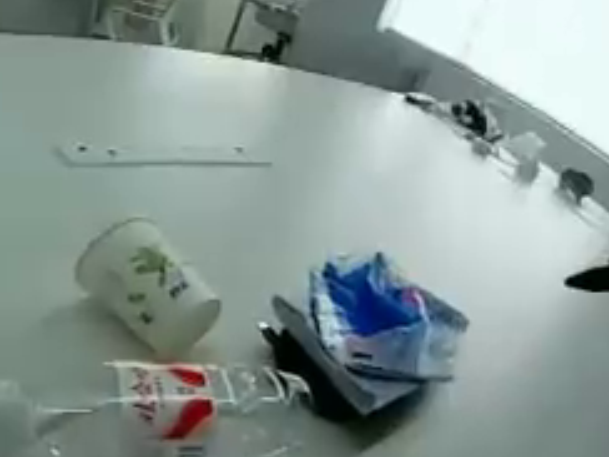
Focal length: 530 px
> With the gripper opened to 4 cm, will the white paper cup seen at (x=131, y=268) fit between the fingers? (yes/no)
no
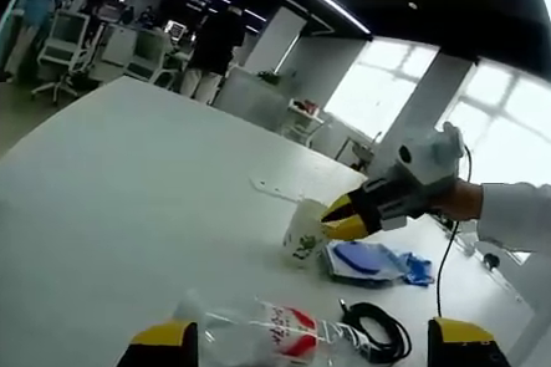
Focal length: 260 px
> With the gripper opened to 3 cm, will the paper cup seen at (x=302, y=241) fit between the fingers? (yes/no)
no
